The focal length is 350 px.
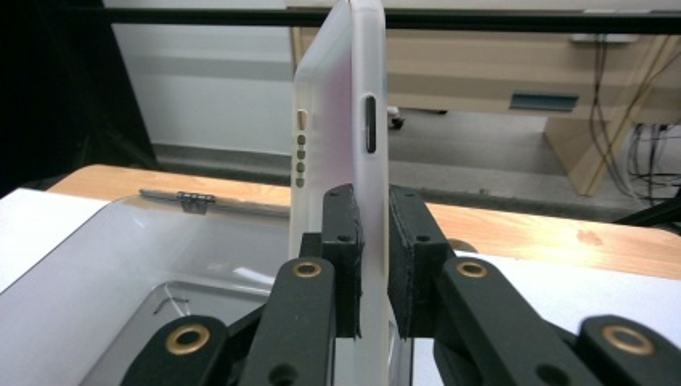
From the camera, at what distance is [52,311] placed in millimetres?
224

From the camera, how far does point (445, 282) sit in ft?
0.23

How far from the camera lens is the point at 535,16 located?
806 millimetres

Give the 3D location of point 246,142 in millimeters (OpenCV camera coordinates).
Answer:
(-410, -221, 1538)

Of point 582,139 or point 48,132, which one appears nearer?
point 48,132

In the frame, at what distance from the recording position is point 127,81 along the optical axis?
1228 millimetres

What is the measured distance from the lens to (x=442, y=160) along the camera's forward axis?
162.1cm

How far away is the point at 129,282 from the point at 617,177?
5.535 feet

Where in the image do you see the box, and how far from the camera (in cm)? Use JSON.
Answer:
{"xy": [121, 266], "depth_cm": 28.0}

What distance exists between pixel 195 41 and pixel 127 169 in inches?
38.40

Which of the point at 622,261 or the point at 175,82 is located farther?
the point at 175,82

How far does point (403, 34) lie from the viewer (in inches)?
46.49

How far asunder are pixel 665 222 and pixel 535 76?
0.59 metres

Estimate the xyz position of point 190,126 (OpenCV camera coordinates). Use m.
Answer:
(-0.659, -0.292, 1.537)

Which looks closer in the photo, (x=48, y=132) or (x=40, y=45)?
(x=40, y=45)

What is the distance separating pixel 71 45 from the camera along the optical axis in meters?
1.10

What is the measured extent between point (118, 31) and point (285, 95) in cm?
68.4

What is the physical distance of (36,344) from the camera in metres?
0.22

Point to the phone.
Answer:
(342,121)
